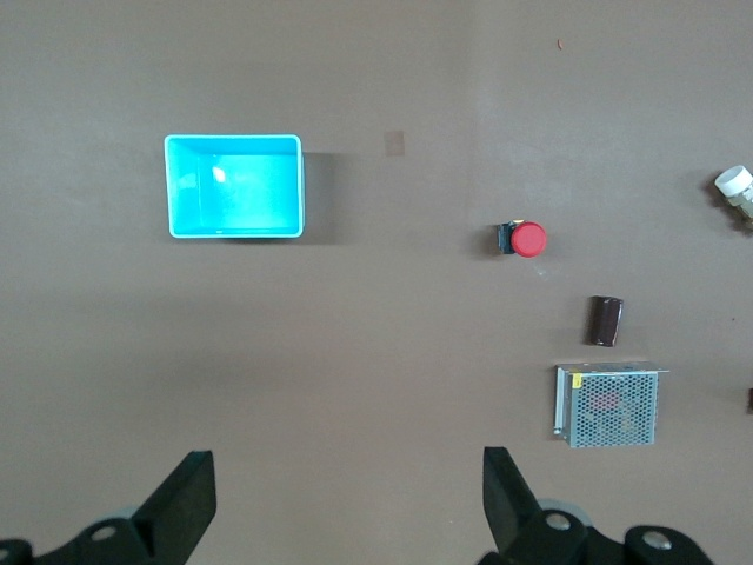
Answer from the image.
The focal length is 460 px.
Is the red button less than 80cm from the gripper's fingertips?
yes

